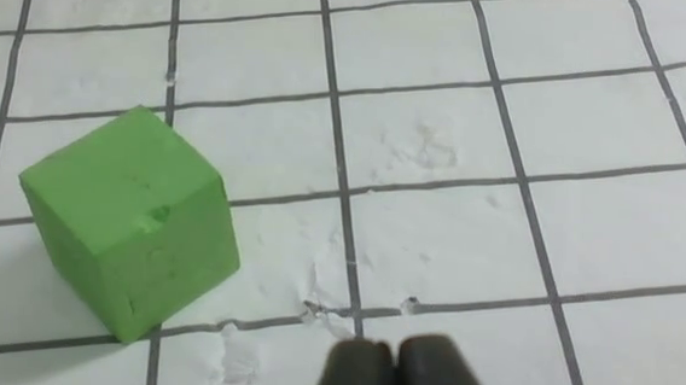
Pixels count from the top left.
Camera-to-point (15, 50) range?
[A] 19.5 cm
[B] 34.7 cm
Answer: B
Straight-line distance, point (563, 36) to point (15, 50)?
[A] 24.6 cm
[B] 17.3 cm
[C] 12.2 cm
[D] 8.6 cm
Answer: B
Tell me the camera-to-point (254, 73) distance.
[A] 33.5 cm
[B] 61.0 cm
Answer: A
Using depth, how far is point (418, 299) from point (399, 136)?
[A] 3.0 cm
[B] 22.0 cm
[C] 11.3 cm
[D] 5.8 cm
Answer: D
